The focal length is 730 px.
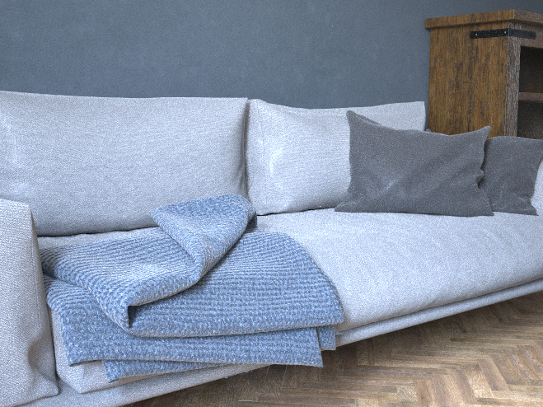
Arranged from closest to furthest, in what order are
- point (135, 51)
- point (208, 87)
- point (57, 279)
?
1. point (57, 279)
2. point (135, 51)
3. point (208, 87)

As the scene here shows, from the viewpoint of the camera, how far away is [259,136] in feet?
7.77

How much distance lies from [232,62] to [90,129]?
839mm

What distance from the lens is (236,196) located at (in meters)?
1.88

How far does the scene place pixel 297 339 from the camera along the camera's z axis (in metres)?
1.56

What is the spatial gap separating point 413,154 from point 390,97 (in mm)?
846

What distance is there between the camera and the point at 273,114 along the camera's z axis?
234 cm

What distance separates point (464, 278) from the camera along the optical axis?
201 centimetres

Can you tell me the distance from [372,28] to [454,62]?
1.34 feet

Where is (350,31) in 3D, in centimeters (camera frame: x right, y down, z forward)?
(32, -71, 297)

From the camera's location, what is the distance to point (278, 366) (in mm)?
2184

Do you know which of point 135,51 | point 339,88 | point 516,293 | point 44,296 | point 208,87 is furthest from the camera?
point 339,88

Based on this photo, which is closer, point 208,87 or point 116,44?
point 116,44

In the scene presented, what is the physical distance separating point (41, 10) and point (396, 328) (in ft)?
4.51

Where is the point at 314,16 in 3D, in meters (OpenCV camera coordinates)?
(0.17, -0.74, 2.84)

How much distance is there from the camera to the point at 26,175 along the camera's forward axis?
181 centimetres

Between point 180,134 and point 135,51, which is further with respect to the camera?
point 135,51

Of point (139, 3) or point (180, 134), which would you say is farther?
point (139, 3)

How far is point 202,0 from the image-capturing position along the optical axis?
251 centimetres

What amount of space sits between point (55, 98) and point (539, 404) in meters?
1.50

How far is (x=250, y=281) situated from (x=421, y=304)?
55 cm

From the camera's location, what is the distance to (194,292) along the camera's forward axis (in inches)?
58.0

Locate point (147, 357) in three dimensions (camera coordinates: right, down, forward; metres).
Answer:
(-0.22, 0.28, 1.34)
